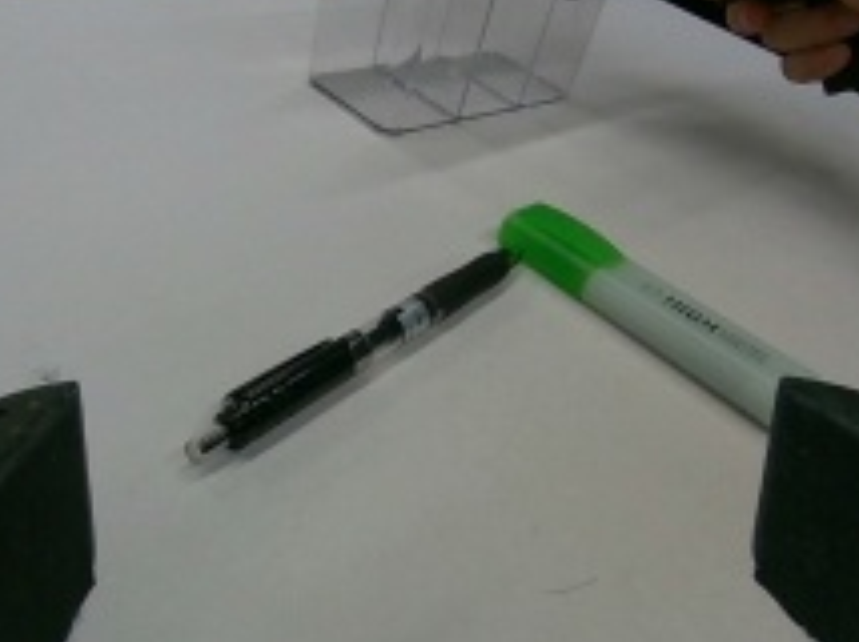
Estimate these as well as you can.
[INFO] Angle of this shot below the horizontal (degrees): 36°
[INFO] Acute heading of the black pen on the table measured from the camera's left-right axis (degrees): 52°
